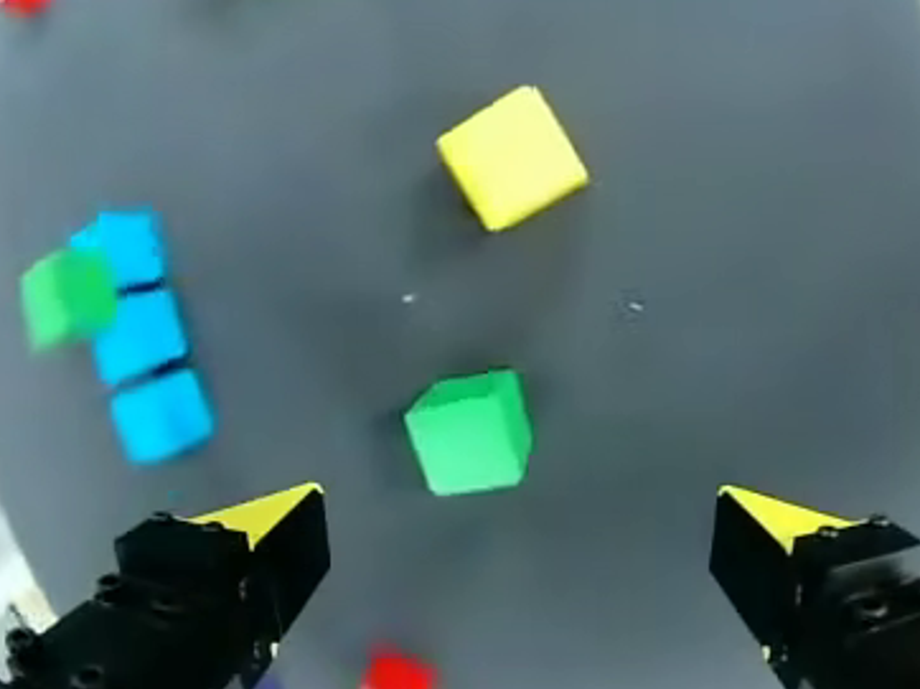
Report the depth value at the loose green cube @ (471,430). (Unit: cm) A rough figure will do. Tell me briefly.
15 cm, roughly.
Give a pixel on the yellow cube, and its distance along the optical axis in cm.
(512,158), 14 cm
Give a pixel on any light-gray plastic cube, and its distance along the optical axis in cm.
I can't see the light-gray plastic cube here.
